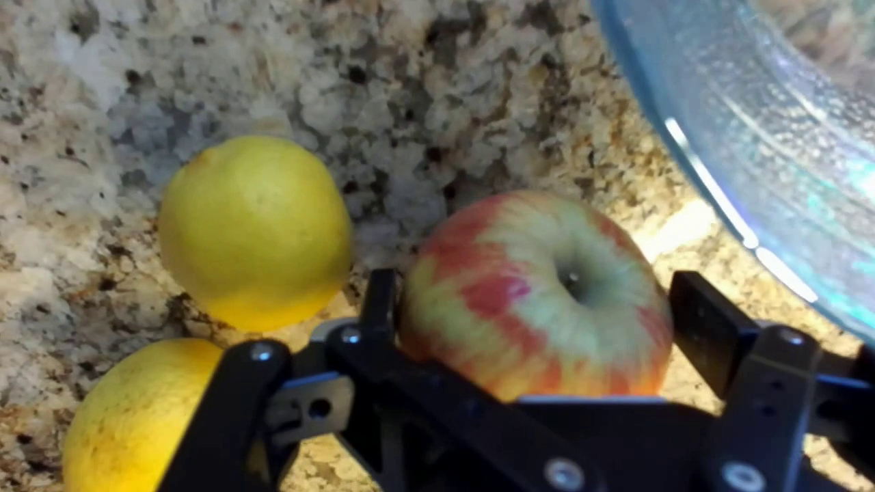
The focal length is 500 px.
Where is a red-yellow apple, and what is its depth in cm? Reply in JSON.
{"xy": [506, 294], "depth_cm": 12.3}
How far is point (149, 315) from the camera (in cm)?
21.0
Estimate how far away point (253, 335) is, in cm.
21.4
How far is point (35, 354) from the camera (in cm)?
21.9
